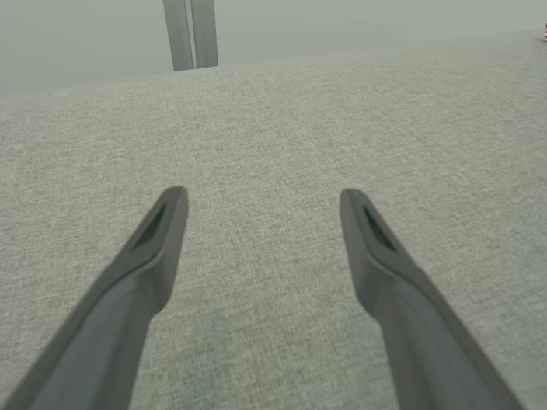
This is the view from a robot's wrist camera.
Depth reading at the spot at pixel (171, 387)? 11.8 centimetres.
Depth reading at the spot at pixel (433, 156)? 20.8 centimetres.
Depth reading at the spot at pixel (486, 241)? 16.4 centimetres.
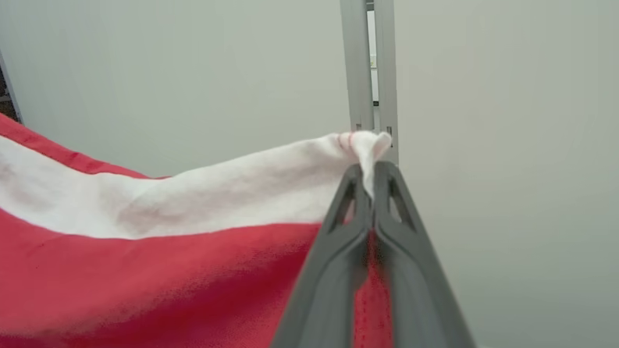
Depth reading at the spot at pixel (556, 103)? 46.9 centimetres.
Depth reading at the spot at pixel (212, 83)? 75.4 centimetres.
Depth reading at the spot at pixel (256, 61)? 68.5 centimetres.
